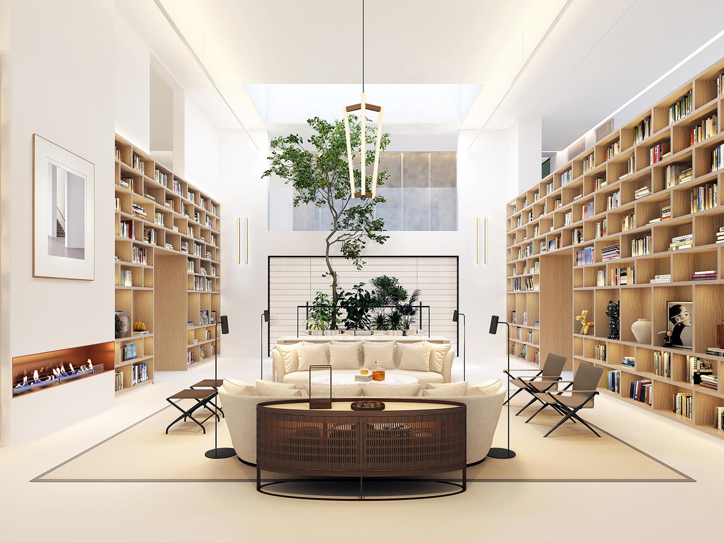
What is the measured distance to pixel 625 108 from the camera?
443 inches

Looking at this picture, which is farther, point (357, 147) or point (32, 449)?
point (357, 147)

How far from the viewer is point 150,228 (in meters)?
9.43

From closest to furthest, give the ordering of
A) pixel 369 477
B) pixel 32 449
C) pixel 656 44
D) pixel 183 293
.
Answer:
pixel 369 477
pixel 32 449
pixel 656 44
pixel 183 293

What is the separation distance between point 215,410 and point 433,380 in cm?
336

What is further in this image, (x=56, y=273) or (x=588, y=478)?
(x=56, y=273)

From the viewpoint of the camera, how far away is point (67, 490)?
4228 millimetres

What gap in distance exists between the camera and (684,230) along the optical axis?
22.9 feet

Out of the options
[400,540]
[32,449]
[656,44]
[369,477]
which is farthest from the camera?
[656,44]

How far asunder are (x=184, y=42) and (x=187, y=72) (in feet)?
9.89

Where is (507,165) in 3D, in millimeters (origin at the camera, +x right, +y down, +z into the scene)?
(3568, -2598, 13657)

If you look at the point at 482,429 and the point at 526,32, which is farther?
the point at 526,32

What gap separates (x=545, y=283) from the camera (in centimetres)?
1125

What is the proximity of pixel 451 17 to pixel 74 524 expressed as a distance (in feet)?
25.1

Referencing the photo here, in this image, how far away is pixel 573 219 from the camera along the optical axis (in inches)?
382

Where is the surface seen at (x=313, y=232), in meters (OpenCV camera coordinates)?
(-1.19, -0.97, 13.79)

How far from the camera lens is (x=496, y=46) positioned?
908cm

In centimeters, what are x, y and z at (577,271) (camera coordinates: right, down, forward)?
(371, 0, 954)

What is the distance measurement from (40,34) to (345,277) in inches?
353

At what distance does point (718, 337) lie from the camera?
596 centimetres

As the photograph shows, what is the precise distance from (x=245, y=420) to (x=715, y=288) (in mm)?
5281

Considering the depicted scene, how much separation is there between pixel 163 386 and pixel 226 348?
4.53 m

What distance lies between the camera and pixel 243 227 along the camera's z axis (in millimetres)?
13520
